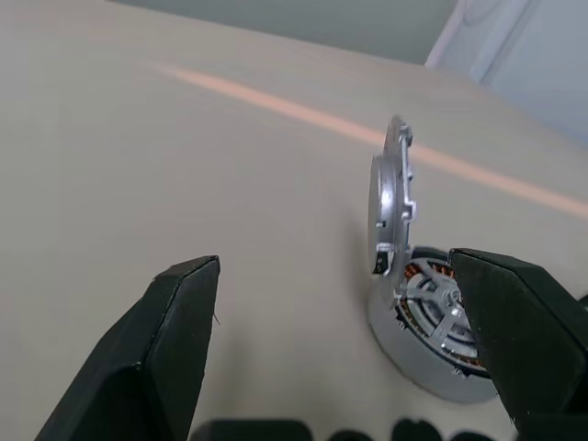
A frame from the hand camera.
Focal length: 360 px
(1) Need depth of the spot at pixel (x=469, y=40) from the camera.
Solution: 38.3 inches
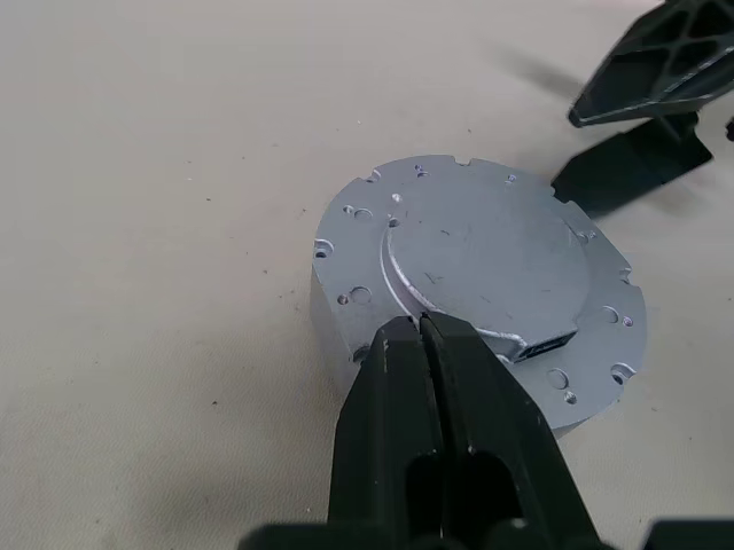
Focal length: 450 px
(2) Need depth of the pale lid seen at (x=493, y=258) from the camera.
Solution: 4.7 inches
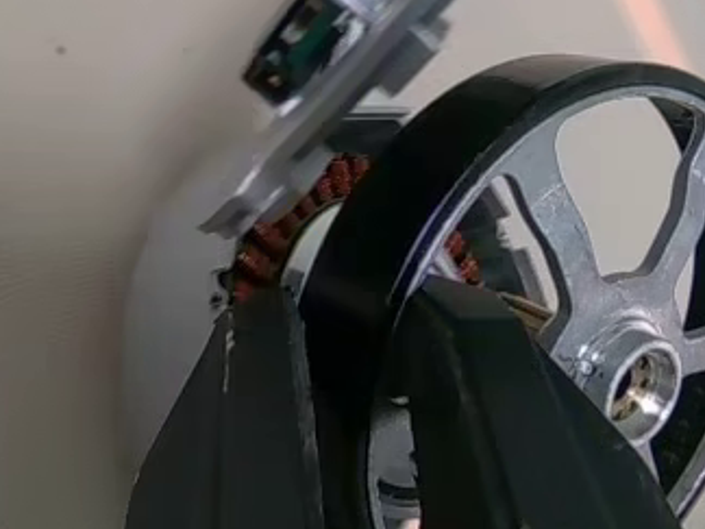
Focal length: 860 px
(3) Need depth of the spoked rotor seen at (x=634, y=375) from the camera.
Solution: 4.5 inches
